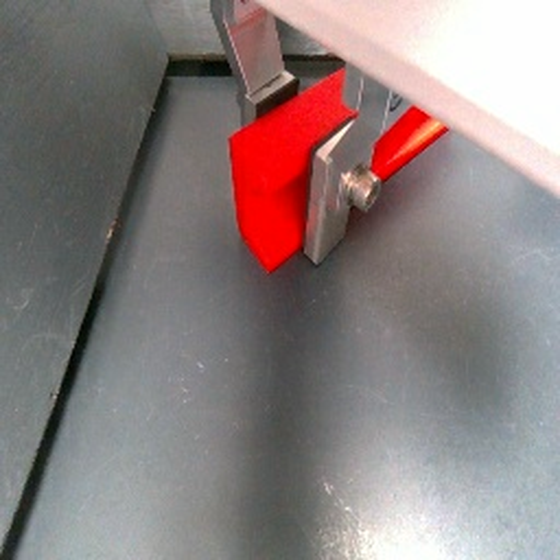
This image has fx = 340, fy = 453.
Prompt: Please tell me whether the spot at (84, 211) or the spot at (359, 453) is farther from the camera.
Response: spot at (84, 211)

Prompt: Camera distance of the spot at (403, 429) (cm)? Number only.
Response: 11

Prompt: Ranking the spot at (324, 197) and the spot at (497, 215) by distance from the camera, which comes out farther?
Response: spot at (497, 215)

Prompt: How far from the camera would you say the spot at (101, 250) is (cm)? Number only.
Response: 14

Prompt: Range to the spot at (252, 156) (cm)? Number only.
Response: 13

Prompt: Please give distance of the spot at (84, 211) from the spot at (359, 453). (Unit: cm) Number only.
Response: 12

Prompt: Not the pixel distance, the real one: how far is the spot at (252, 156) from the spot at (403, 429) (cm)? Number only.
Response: 9

